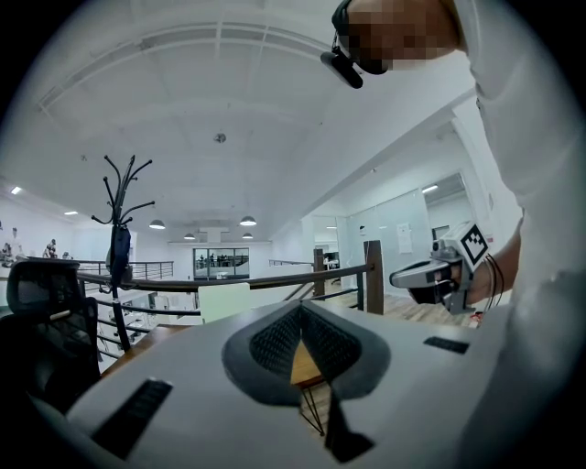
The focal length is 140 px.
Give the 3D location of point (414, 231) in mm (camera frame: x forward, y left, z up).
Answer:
(2500, -2583, 81)

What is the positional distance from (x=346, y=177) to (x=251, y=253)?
6.037m

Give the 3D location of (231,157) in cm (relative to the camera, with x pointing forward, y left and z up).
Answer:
(294.8, 158.8, 190.7)

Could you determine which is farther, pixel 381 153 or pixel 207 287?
pixel 381 153

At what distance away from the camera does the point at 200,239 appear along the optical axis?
600.7cm

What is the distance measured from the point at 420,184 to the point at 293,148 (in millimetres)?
2962

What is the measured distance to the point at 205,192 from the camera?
13.679ft

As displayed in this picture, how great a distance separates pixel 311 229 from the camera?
13.259 ft

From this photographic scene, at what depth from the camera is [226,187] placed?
411.3cm

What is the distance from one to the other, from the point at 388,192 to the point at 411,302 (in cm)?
262.3

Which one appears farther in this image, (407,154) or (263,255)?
(263,255)

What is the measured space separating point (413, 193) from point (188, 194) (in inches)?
260.22

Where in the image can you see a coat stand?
[118,229]

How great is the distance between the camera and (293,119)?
214.4 cm

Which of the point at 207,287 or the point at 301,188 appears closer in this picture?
the point at 207,287

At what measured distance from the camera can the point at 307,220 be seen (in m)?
4.049

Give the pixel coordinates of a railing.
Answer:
(229, 281)

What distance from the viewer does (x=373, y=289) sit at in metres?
1.430

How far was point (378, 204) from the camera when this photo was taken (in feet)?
11.357
